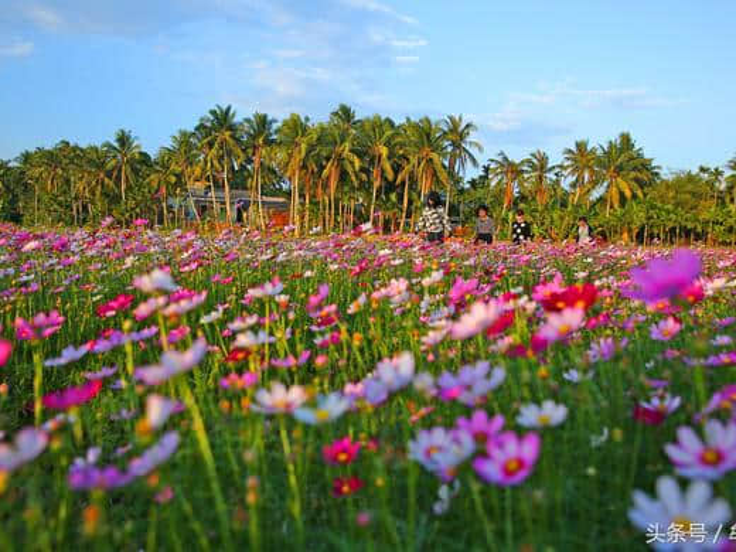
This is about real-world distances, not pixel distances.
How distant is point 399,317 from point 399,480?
1.10 metres

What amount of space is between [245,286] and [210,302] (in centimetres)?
40

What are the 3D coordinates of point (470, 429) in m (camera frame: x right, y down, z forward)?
(0.15, 0.23, 0.81)

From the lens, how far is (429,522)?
1.05 meters

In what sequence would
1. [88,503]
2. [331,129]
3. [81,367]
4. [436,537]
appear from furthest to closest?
[331,129] > [81,367] > [88,503] > [436,537]

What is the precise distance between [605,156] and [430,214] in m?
39.4

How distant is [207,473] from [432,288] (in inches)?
64.6

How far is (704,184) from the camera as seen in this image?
39277mm

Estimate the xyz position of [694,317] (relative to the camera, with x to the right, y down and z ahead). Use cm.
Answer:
(107, 14, 182)

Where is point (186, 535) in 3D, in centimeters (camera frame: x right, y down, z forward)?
(-36, 51, 107)

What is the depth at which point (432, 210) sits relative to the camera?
6.98 metres

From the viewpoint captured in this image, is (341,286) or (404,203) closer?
(341,286)

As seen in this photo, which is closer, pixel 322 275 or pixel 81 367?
pixel 81 367

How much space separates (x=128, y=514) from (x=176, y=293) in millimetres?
622

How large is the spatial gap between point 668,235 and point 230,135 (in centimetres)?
2880

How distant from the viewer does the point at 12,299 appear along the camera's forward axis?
7.55 feet

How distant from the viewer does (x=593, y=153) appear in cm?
4239

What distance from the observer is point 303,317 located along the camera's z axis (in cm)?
261

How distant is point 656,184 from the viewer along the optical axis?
43079 millimetres

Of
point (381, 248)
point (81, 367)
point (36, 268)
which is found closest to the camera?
point (81, 367)

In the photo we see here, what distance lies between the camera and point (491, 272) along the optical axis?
310 cm

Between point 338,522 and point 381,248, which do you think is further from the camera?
point 381,248

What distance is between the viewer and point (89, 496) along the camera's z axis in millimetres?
1391
